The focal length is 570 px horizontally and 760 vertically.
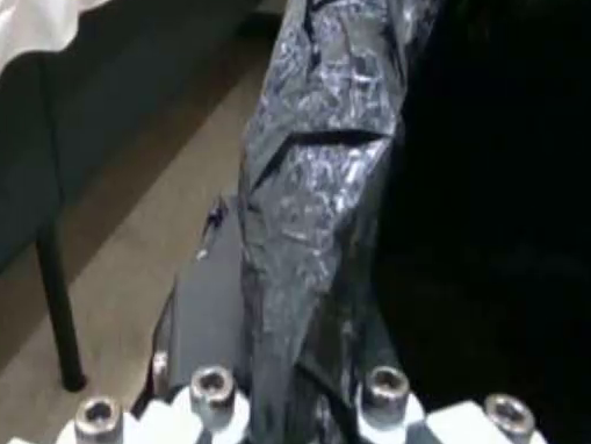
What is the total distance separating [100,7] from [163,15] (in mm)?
138

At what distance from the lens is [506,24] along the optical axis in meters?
0.179

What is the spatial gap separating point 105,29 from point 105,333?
30.2cm

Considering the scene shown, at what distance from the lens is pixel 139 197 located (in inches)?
36.17

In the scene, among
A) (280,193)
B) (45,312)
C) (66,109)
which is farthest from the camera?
(45,312)

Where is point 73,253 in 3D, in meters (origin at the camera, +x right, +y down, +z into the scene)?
(-0.328, 0.035, 0.805)

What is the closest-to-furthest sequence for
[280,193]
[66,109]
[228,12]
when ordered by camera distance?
[280,193] → [66,109] → [228,12]

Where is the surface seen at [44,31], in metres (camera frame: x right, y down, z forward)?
(-0.181, -0.103, 0.394)

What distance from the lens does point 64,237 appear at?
0.832 m

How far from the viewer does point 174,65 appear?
0.721 metres

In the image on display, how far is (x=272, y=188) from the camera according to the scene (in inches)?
4.27

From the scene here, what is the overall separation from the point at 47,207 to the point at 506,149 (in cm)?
43.1

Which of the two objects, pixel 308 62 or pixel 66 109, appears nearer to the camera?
pixel 308 62

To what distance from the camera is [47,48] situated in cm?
40.2

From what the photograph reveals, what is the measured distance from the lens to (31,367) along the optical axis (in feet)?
2.143

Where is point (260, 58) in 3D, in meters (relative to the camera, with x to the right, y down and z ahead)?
(-0.085, -0.283, 1.334)

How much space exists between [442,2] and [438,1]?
0.013m

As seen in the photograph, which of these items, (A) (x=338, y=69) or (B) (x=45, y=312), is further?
(B) (x=45, y=312)

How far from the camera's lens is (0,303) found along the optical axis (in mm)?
727

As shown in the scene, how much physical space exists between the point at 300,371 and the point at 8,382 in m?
0.657

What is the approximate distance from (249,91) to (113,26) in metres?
0.673

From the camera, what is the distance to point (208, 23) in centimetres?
79.3

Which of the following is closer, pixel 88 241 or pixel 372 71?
pixel 372 71
